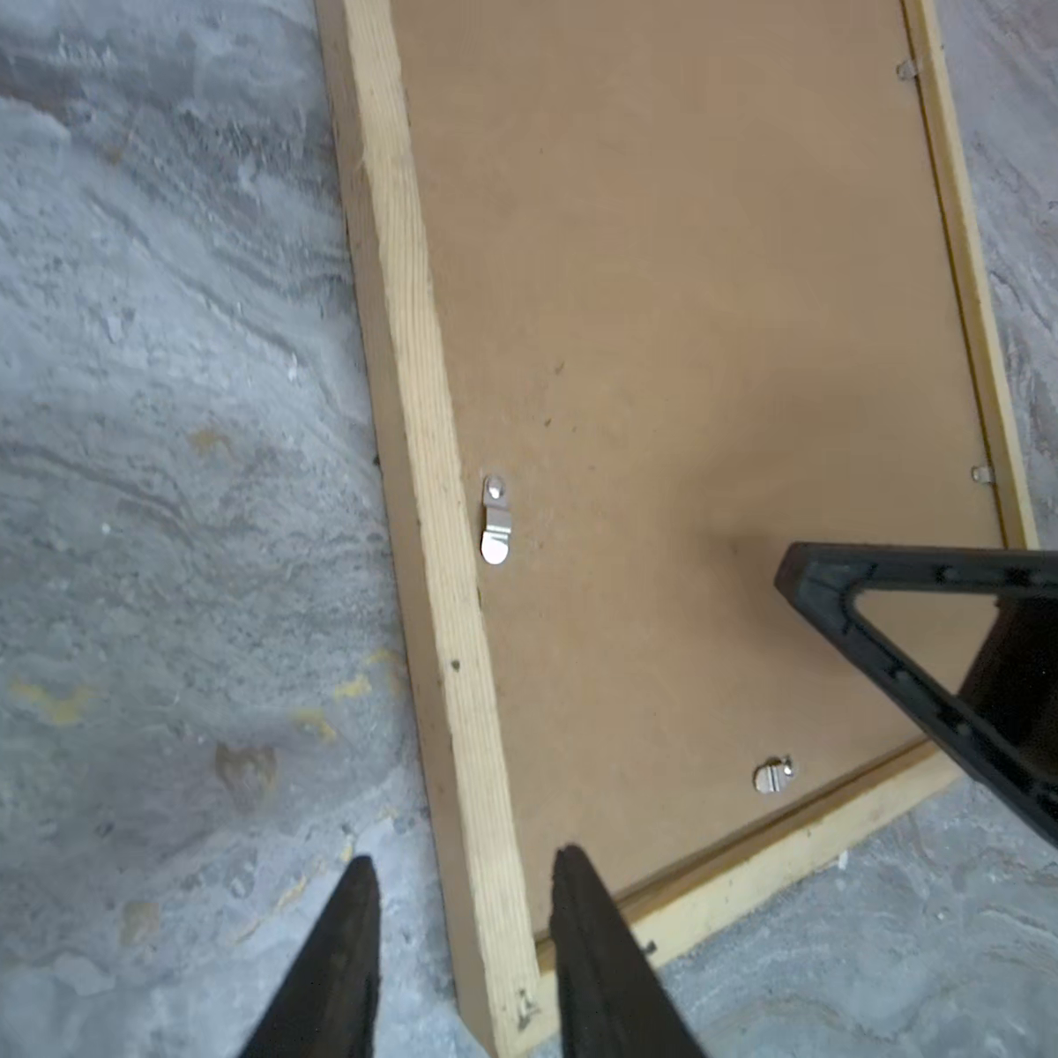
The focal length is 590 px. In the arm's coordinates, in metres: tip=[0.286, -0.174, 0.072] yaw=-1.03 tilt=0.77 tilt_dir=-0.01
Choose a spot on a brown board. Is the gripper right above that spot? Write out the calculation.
Brown board: pixel (680, 324)
Where the gripper would land: (347, 802)
Offset right in the image ≈ 0.111 m
Offset up in the image ≈ 0.140 m
Image right, in the arm's axes = (cos(yaw), sin(yaw)) = (cos(-1.03), sin(-1.03)) = (0.515, -0.857)
Image up, in the arm's axes = (-sin(yaw), cos(yaw)) = (0.857, 0.515)
Move = offset right × image right + offset up × image up = 0.111 × (0.515, -0.857) + 0.140 × (0.857, 0.515) = (0.177, -0.023) m
New position = tip + move = (0.286, -0.174) + (0.177, -0.023) = (0.463, -0.197) m
Length of the move = √(0.177² + (-0.023)²) = 0.178 m
Lined up (within 0.02 m)? 0.178 ≥ 0.02, so no
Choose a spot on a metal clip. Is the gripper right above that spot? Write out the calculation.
Metal clip: pixel (497, 519)
Where the gripper would land: (347, 802)
Offset right in the image ≈ 0.036 m
Offset up in the image ≈ 0.068 m
Image right, in the arm's axes = (cos(yaw), sin(yaw)) = (cos(-1.03), sin(-1.03)) = (0.515, -0.857)
Image up, in the arm's axes = (-sin(yaw), cos(yaw)) = (0.857, 0.515)
Move = offset right × image right + offset up × image up = 0.036 × (0.515, -0.857) + 0.068 × (0.857, 0.515) = (0.077, 0.004) m
New position = tip + move = (0.286, -0.174) + (0.077, 0.004) = (0.363, -0.170) m
Length of the move = √(0.077² + 0.004²) = 0.077 m
Lined up (within 0.02 m)? 0.077 ≥ 0.02, so no
